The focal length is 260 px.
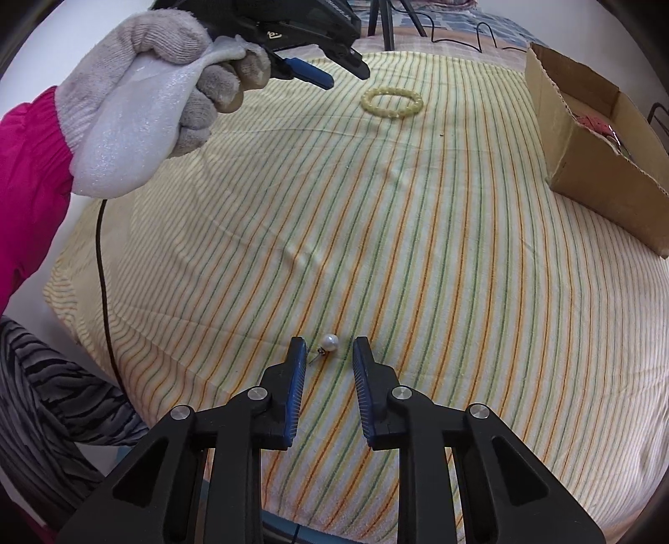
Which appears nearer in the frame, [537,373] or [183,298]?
[537,373]

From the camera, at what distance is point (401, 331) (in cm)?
12.1

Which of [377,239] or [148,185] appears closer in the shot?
[377,239]

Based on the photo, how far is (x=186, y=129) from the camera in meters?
0.10

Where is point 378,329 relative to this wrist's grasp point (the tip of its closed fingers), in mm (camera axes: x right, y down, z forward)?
(23, -11, -5)

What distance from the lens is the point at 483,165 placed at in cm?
14.8

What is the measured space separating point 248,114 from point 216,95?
176 millimetres

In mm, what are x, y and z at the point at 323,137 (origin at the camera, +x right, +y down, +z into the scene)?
(-5, -118, 193)

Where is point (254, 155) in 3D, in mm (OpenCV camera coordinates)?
(-67, -111, 207)

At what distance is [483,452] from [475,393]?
6.3cm

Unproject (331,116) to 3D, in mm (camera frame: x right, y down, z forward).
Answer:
(2, -150, 205)

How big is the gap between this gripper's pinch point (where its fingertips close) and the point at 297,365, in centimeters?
3.9

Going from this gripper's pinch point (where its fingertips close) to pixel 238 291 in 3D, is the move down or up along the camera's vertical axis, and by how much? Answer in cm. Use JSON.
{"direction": "up", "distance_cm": 2.8}

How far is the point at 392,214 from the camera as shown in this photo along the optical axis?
0.15 m

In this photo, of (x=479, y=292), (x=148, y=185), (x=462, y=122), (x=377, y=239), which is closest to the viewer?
(x=479, y=292)

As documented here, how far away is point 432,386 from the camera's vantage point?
107 mm

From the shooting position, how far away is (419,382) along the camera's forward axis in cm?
10.9

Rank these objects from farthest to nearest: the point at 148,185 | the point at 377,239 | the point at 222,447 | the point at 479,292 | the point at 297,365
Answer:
the point at 148,185
the point at 377,239
the point at 479,292
the point at 297,365
the point at 222,447

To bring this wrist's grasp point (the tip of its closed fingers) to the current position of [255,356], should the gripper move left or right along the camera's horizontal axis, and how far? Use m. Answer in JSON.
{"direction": "left", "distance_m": 0.042}

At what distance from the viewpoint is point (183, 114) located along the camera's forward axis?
94 millimetres

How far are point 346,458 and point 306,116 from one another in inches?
10.61

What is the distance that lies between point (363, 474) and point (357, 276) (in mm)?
102

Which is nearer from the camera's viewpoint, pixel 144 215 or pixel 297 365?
pixel 297 365

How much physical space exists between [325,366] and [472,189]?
141 mm

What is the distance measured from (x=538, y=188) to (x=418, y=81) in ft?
0.59

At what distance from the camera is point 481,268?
122mm

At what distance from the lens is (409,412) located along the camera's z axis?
0.07 m
